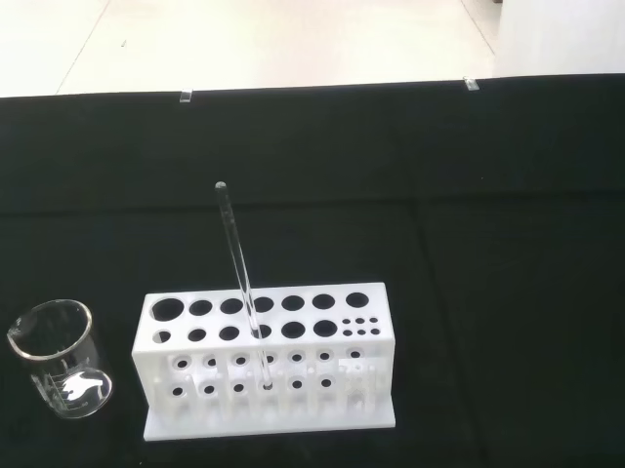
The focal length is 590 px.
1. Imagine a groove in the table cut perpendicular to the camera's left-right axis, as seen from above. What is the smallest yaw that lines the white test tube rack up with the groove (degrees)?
90
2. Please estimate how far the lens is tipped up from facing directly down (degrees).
50
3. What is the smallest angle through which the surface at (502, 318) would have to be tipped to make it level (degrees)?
0
